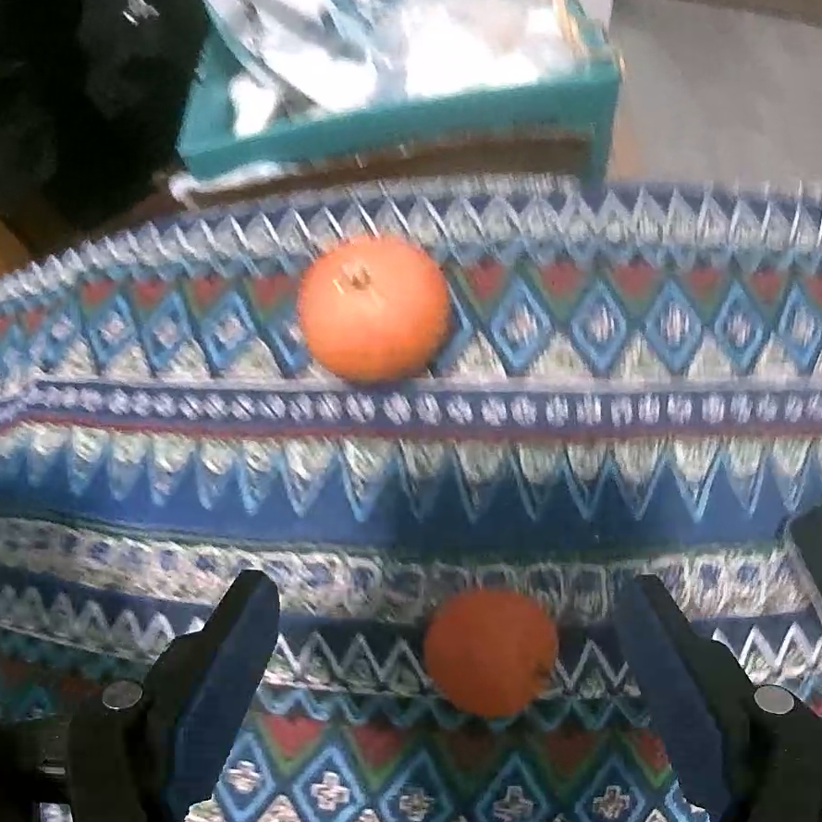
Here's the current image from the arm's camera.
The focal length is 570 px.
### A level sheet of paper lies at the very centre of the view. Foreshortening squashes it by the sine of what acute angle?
63 degrees.

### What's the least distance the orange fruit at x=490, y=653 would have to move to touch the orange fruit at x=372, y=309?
9 cm.

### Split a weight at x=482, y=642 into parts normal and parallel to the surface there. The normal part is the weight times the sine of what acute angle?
77 degrees.

